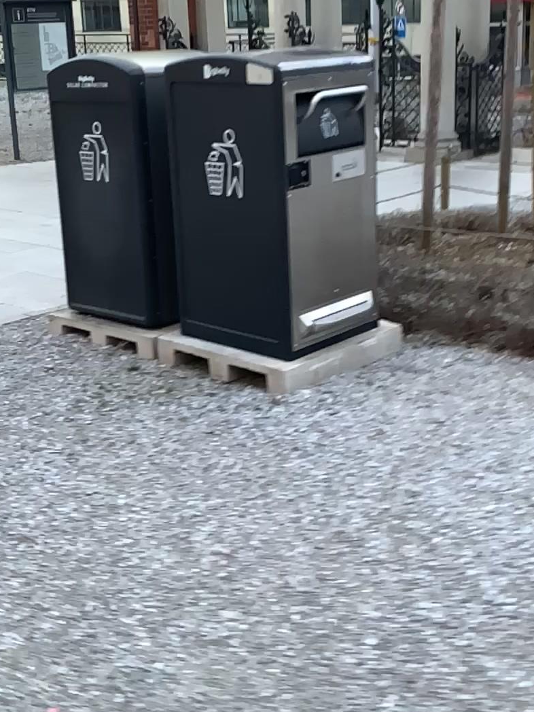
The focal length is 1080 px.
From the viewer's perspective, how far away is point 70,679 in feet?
8.69

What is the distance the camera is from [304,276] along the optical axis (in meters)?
4.46

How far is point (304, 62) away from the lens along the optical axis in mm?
4286

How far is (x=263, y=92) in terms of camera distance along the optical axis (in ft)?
13.8

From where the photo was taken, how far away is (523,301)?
4.76 meters

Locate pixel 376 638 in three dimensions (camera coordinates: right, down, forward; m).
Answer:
(0.27, 0.70, 2.76)

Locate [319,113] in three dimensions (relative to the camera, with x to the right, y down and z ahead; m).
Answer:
(0.21, -0.99, 4.33)

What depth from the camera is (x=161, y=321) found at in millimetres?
5006

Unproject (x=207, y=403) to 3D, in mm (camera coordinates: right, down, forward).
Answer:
(-240, 189, 4403)

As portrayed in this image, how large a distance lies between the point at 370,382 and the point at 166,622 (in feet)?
6.16

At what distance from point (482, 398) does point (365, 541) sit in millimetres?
1262

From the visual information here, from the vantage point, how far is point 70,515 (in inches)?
137

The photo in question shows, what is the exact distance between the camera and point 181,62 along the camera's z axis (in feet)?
15.0

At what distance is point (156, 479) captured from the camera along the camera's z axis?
372cm
